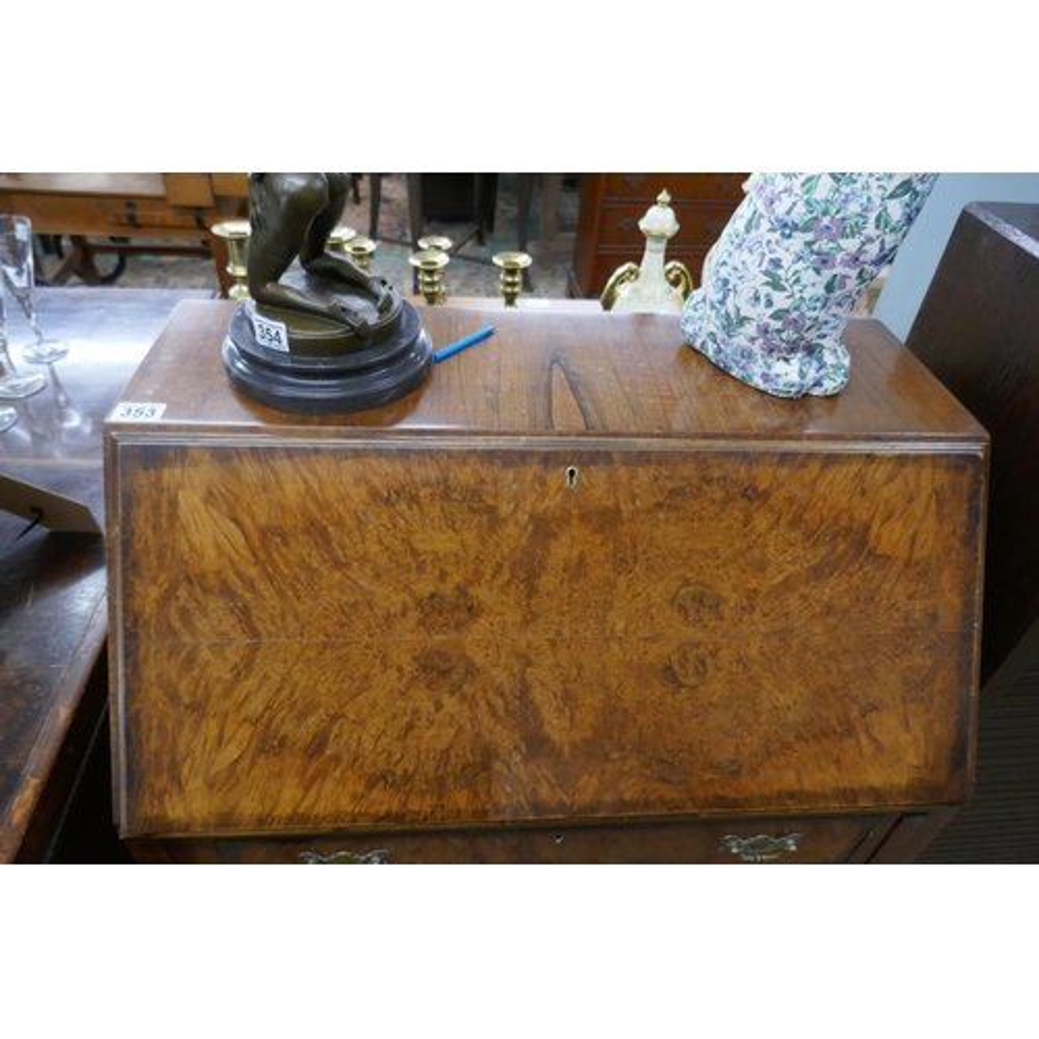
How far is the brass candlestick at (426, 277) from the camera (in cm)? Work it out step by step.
Opposite edges: (429, 248), (429, 305)
Physical size ≈ 10.6 cm
Size in pixels = 305 - 248 = 57 px
Focal length ≈ 780 px
Distance from the camera = focal length × physical size / size in pixels = 780 × 10.6 / 57 = 145.1 cm
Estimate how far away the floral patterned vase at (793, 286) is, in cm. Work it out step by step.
Opposite edges: (856, 172), (758, 390)
Physical size ≈ 28.4 cm
Size in pixels = √((856 - 758)² + (390 - 172)²) = 239 px
Distance from the camera = focal length × physical size / size in pixels = 780 × 28.4 / 239 = 92.7 cm
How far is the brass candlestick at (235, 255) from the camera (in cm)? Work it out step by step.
Opposite edges: (230, 220), (230, 298)
Physical size ≈ 14.2 cm
Size in pixels = 298 - 220 = 78 px
Distance from the camera = focal length × physical size / size in pixels = 780 × 14.2 / 78 = 142.0 cm
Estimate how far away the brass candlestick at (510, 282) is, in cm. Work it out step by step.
Opposite edges: (512, 251), (512, 307)
Physical size ≈ 10.7 cm
Size in pixels = 307 - 251 = 56 px
Distance from the camera = focal length × physical size / size in pixels = 780 × 10.7 / 56 = 149.0 cm
